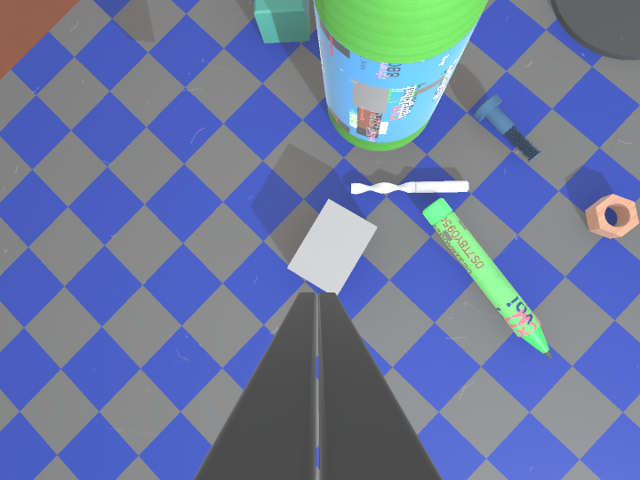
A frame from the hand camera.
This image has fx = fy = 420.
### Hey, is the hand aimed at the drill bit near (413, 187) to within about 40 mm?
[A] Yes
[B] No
[B] No

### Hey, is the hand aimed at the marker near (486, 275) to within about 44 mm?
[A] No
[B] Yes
[A] No

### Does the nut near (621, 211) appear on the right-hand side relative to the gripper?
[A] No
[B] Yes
[B] Yes

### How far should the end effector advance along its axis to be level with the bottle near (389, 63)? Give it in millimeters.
17 mm

